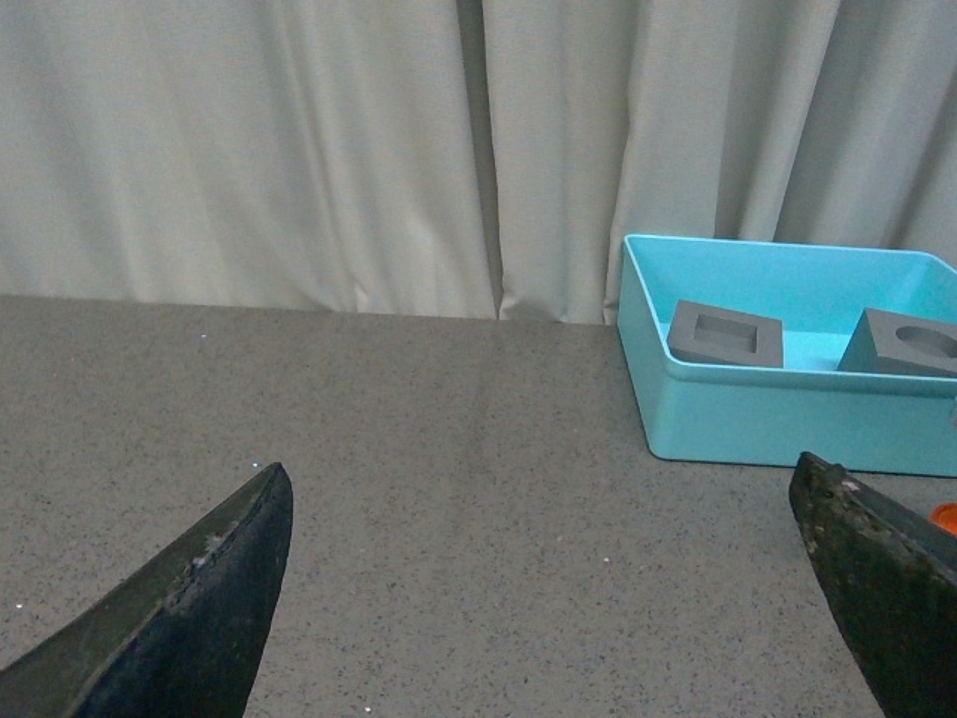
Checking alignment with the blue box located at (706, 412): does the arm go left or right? right
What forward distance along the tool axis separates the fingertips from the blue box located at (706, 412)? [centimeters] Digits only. 29.5
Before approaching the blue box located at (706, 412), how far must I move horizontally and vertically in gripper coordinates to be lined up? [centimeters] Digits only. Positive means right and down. [16.4, 18.8]
